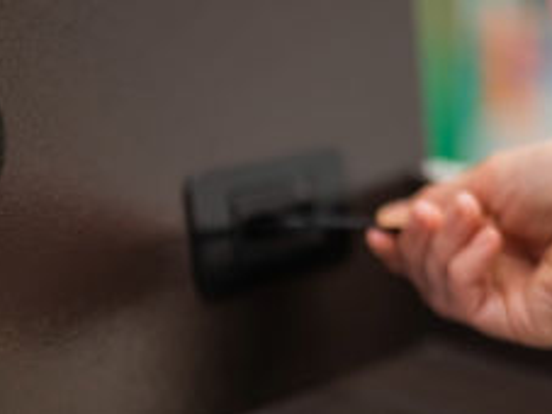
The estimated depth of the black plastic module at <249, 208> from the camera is 86.5 centimetres.
